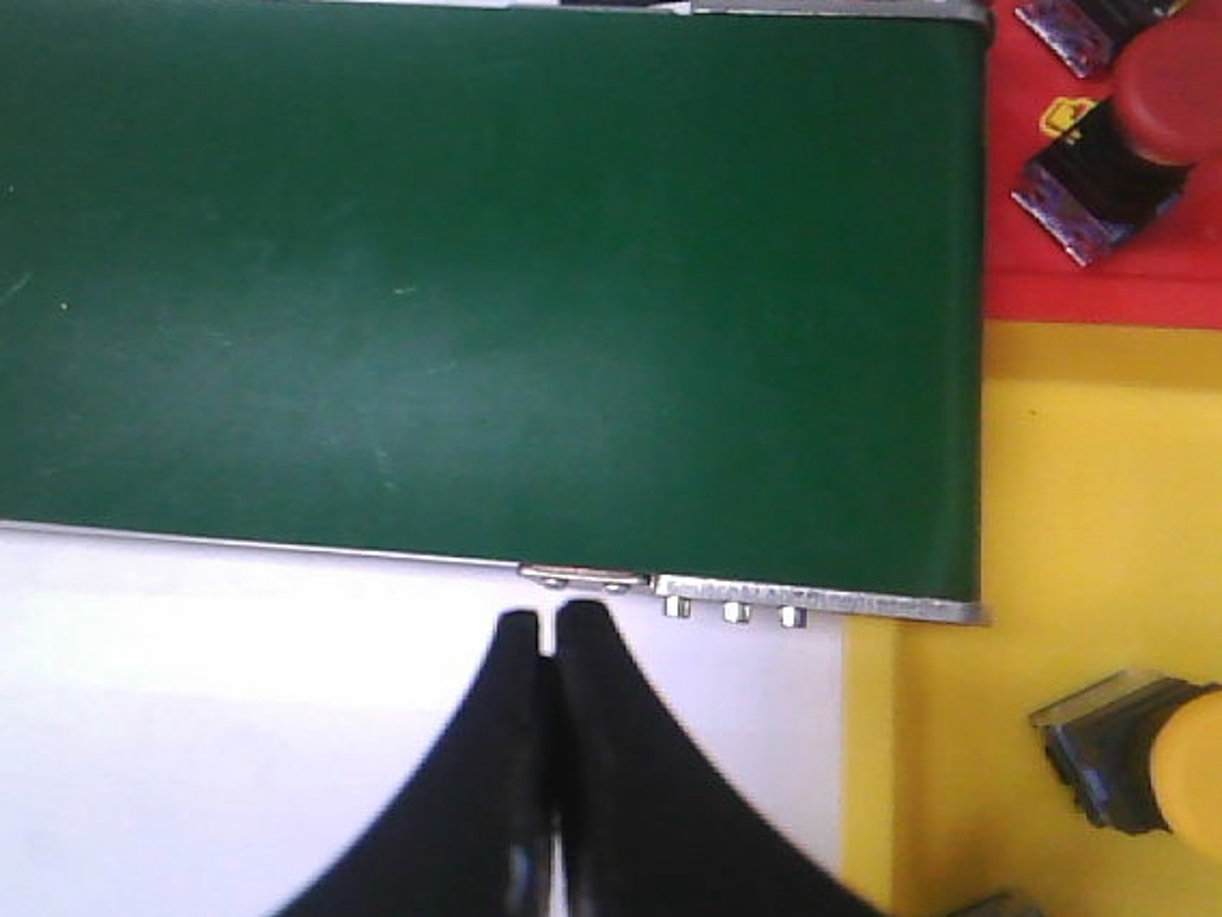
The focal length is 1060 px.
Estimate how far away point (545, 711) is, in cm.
9.0
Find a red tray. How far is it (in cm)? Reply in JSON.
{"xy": [1175, 276], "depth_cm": 32.5}
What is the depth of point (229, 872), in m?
0.32
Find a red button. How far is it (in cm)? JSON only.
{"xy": [1180, 72], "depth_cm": 26.2}
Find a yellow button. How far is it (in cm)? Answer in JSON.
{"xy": [1192, 760], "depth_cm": 23.3}
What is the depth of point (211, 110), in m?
0.29
